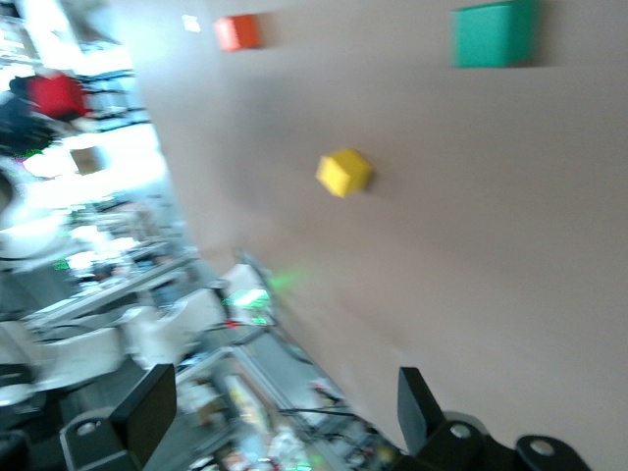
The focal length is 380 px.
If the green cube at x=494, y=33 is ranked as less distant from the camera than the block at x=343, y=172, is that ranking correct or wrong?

Correct.

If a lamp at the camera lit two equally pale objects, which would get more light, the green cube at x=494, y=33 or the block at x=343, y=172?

The green cube.

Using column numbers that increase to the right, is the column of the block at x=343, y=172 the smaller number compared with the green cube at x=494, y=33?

Yes.

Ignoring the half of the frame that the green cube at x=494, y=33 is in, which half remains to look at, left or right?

Left.

